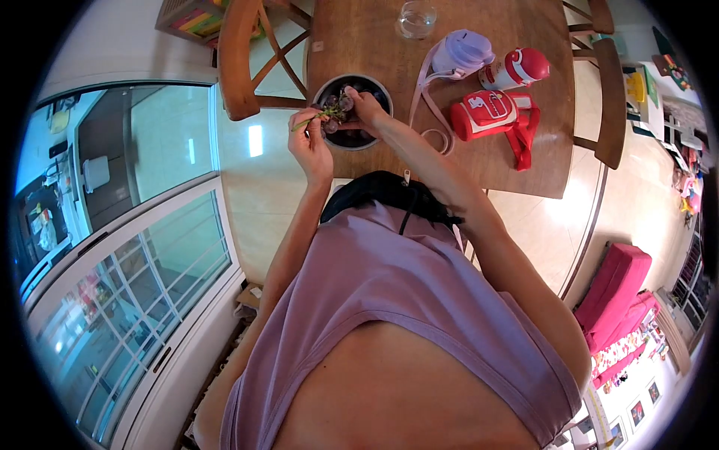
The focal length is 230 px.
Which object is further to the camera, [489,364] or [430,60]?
[430,60]

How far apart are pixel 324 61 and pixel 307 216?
1.370 ft

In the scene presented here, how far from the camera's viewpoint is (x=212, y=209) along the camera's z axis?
4.310ft

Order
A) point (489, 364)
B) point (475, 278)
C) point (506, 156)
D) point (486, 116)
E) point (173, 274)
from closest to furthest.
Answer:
1. point (489, 364)
2. point (475, 278)
3. point (486, 116)
4. point (506, 156)
5. point (173, 274)

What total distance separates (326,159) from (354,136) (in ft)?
0.680

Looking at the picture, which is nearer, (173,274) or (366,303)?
(366,303)

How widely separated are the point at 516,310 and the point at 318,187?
308 millimetres

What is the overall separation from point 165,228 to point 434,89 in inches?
66.45

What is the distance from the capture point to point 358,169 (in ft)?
1.884

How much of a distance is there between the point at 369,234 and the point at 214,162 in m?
1.464

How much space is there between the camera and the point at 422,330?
192 mm

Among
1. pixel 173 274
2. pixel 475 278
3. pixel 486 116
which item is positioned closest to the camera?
pixel 475 278

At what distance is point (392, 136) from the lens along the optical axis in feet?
1.180

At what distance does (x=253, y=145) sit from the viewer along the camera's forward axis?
9.551 feet

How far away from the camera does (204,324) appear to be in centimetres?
107.7

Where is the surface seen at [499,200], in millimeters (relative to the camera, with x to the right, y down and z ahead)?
(795, -160, 1220)

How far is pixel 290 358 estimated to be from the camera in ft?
0.576

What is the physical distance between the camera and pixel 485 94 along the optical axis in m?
0.397

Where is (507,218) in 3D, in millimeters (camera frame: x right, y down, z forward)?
(894, -54, 1287)

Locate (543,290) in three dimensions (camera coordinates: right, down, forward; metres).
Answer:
(0.179, 0.064, 0.177)

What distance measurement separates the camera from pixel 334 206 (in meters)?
0.460

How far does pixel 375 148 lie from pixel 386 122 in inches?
8.10

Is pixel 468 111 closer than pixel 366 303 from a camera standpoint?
No
